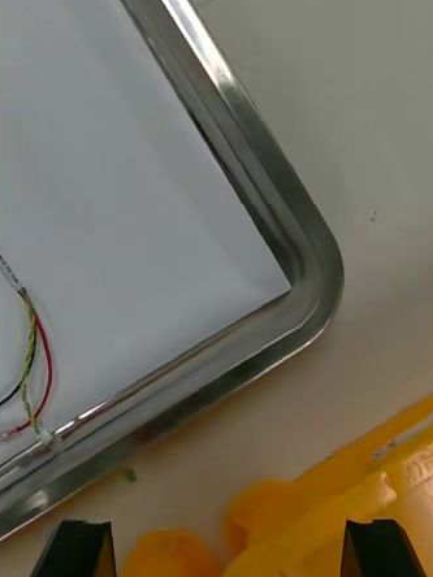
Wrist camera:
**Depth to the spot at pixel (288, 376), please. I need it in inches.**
10.9in

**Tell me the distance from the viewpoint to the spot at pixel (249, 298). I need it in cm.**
26.9cm

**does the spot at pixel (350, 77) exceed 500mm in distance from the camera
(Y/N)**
N

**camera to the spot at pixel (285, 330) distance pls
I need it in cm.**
24.7cm

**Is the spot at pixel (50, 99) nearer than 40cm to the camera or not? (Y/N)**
Y

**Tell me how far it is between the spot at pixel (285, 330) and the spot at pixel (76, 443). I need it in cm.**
12.2cm

